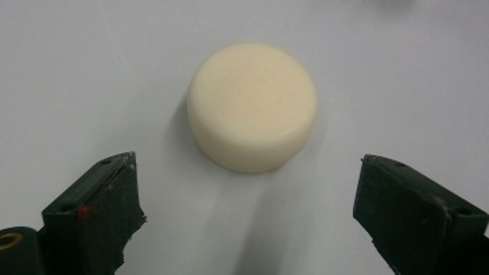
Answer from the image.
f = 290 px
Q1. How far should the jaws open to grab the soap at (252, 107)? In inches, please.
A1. 2.5

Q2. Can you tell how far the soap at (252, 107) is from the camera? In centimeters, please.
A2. 13.8

